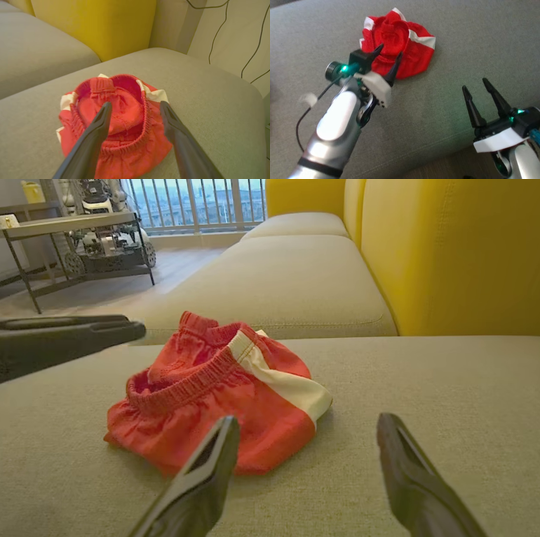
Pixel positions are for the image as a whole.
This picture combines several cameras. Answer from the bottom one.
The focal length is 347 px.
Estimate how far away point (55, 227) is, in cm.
182.3
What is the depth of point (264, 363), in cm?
28.3
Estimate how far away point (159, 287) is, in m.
2.37
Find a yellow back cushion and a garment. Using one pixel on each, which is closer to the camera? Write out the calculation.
Yellow back cushion: at (483, 220), depth ≈ 52.8 cm
Garment: at (217, 388), depth ≈ 26.2 cm
Comparison: 26.2 < 52.8
Closer to the camera: garment
